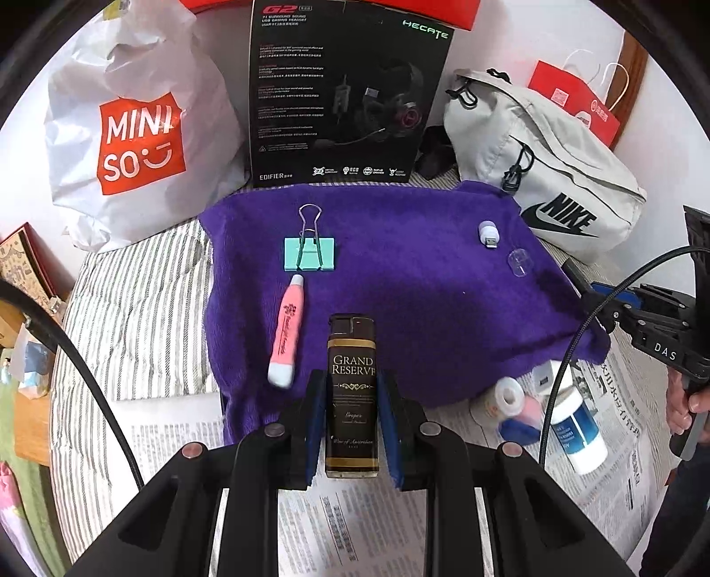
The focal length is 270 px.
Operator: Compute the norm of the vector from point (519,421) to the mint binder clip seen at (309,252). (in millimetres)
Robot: The mint binder clip seen at (309,252) lies at a distance from point (519,421) of about 210 mm.
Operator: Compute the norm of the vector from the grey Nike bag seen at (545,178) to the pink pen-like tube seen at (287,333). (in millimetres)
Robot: The pink pen-like tube seen at (287,333) lies at a distance from the grey Nike bag seen at (545,178) of about 347 mm.
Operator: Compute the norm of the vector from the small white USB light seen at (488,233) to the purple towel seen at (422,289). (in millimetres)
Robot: The purple towel seen at (422,289) lies at a distance from the small white USB light seen at (488,233) of about 121 mm.
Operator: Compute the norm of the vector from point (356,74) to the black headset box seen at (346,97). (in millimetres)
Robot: The black headset box seen at (346,97) lies at a distance from point (356,74) of about 29 mm.
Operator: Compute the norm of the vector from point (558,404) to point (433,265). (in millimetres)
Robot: Point (433,265) lies at a distance from point (558,404) of about 169 mm.
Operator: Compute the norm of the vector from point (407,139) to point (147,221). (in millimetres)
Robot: Point (147,221) lies at a distance from point (407,139) of about 309 mm.
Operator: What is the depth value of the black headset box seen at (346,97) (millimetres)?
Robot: The camera sees the black headset box seen at (346,97) at a depth of 224 mm.
